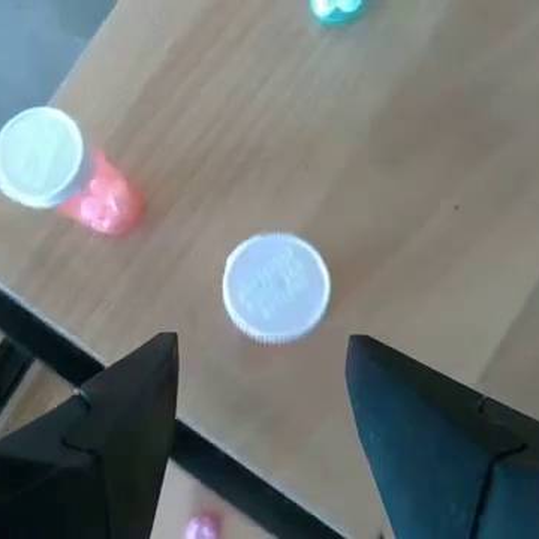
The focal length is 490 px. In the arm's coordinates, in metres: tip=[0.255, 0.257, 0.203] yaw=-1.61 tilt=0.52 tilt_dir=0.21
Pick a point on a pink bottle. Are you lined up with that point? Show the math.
Pink bottle: pixel (68, 171)
Spot straight below the gripper: (283, 354)
Offset right in the picture: about -0.054 m
Offset up in the picture: about 0.049 m
Picture right, in the arm's axes = (cos(yaw), sin(yaw)) = (cos(-1.61), sin(-1.61)) = (-0.039, -0.999)
Picture up, in the arm's axes = (-sin(yaw), cos(yaw)) = (0.999, -0.039)
Move = offset right * picture right + offset up * picture up = -0.054 * (-0.039, -0.999) + 0.049 * (0.999, -0.039) = (0.051, 0.052) m
Goal = tip + move = (0.255, 0.257) + (0.051, 0.052) = (0.306, 0.309) m
Length of the move = sqrt(0.051^2 + 0.052^2) = 0.073 m
Lined up (within 0.02 m)? 0.073 >= 0.02, so no
